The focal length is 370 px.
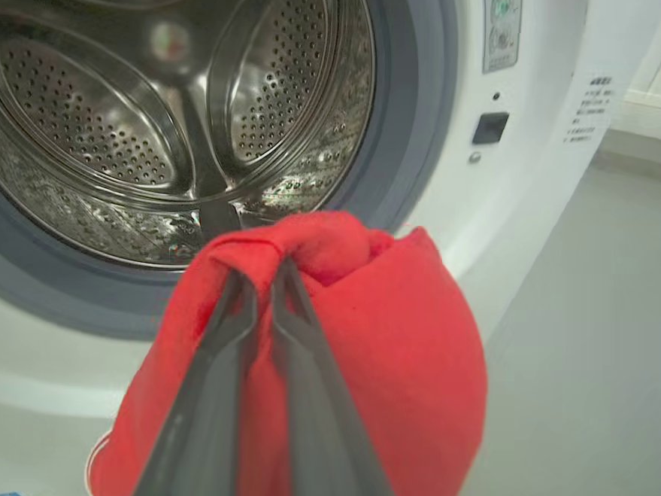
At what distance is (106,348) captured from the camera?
0.927 ft

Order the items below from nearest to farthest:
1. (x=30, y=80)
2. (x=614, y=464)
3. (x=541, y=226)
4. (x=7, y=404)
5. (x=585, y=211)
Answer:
(x=7, y=404) → (x=541, y=226) → (x=30, y=80) → (x=614, y=464) → (x=585, y=211)

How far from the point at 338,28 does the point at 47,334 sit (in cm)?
58.2

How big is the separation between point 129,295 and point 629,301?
100.4cm

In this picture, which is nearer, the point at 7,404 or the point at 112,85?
the point at 7,404

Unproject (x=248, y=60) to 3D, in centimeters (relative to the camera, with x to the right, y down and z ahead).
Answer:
(-12.6, -28.9, 55.5)

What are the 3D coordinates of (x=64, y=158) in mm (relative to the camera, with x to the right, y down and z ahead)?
(-422, -143, 527)

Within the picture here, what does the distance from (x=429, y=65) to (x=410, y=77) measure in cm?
1.4

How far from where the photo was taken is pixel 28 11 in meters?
0.404

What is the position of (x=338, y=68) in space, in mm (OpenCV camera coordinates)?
(11, -295, 611)

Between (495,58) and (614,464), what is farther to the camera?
(614,464)

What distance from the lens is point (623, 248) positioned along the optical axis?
104.5 cm

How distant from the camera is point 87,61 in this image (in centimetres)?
46.0

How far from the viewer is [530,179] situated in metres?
0.307

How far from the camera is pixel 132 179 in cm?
59.0

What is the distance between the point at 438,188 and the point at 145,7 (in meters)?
0.450

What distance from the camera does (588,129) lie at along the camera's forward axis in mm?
296

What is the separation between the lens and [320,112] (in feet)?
2.089

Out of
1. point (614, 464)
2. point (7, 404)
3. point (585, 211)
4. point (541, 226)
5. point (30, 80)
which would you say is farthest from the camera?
point (585, 211)

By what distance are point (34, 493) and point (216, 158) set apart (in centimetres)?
52.1

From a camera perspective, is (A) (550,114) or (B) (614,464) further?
(B) (614,464)

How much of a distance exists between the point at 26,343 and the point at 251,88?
18.97 inches

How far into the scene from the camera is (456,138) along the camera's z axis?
0.284m
